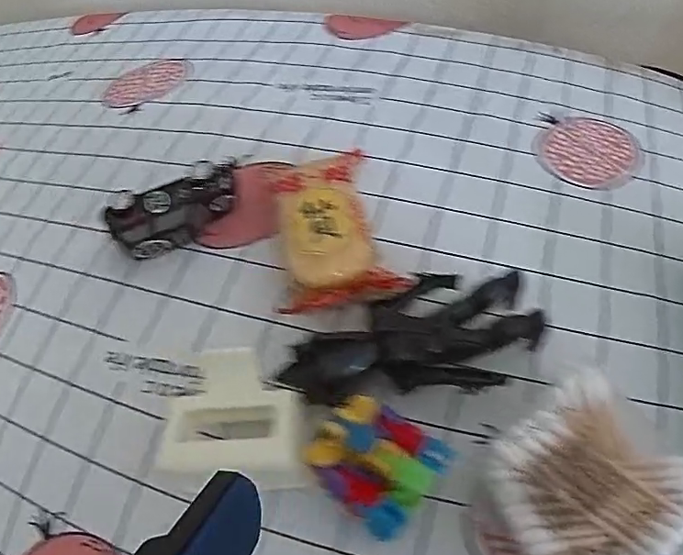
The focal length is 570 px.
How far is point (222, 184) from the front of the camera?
0.281 metres

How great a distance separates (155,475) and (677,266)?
26.8cm

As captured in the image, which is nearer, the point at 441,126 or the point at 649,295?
the point at 649,295

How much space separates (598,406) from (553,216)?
12.7 centimetres

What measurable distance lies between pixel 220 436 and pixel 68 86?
37.3cm

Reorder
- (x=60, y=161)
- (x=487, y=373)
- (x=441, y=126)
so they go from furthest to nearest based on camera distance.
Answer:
1. (x=60, y=161)
2. (x=441, y=126)
3. (x=487, y=373)

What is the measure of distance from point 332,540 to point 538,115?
0.279 metres

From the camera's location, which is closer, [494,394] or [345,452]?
[345,452]

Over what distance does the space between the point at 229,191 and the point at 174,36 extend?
0.254 meters

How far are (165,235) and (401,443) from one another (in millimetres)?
163

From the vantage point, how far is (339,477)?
177 mm

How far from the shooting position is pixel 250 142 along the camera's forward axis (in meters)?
0.342

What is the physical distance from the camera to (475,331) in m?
0.220

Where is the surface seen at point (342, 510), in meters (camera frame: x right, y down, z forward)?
(-0.003, 0.087, 0.201)

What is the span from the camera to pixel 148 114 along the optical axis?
37.8 cm

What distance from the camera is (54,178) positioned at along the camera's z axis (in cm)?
35.0

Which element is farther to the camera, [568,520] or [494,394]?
[494,394]

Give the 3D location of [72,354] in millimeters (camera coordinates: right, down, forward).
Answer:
(-137, 35, 260)

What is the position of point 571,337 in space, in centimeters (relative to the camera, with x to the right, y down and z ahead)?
(10.1, 2.6, 23.4)

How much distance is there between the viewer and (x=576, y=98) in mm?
346

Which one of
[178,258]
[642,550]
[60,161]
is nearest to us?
[642,550]

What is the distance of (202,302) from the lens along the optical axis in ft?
0.884

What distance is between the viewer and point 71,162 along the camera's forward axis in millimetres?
357
